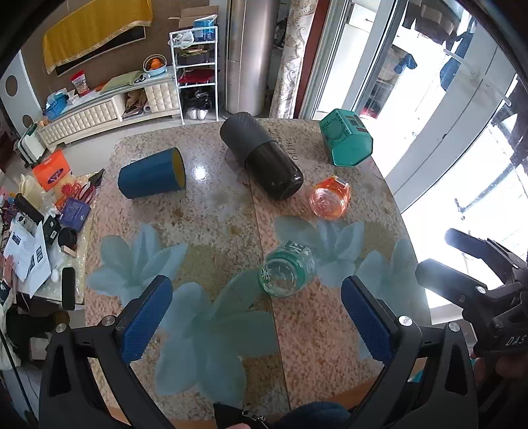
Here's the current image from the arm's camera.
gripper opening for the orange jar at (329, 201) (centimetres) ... 6.5
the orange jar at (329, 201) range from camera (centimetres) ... 31.2
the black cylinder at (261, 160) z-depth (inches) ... 12.6
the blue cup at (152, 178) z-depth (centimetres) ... 29.3
